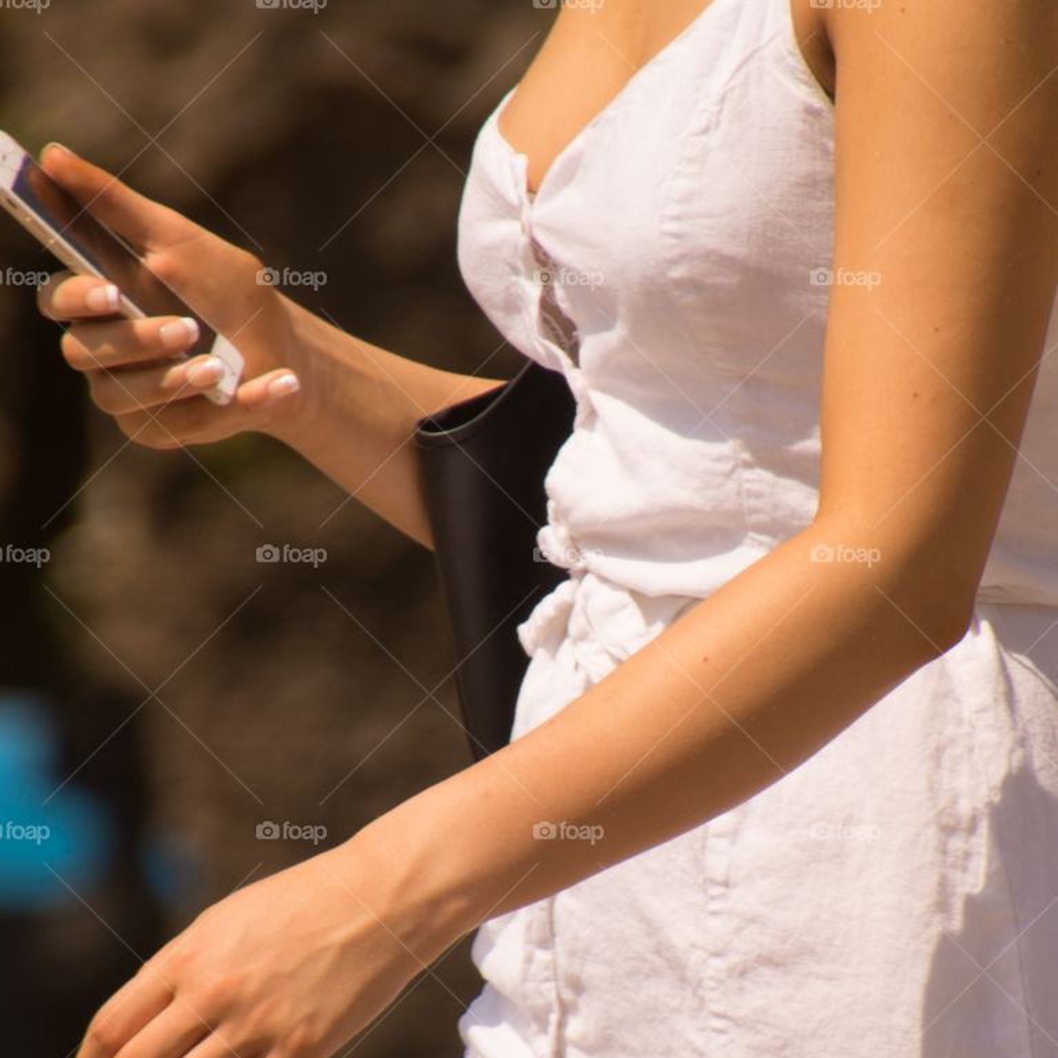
### The black leather clutch vs pixel (661,695): is the first one farther from the camera? Return JSON.
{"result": true}

### What's the camera depth reading for the white smartphone? I need it in inches. Return JSON.
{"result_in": 46.9}

### Please report the distance between the lens and pixel (647,594). I need it in inches. Return JSON.
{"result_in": 41.6}

### distance from camera to pixel (1040,1004)? I need it in inches. Return JSON.
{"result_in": 39.5}

### How far does pixel (765,424) lie from the point of view of this shot? I need it in inches. Return JSON.
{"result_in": 40.5}

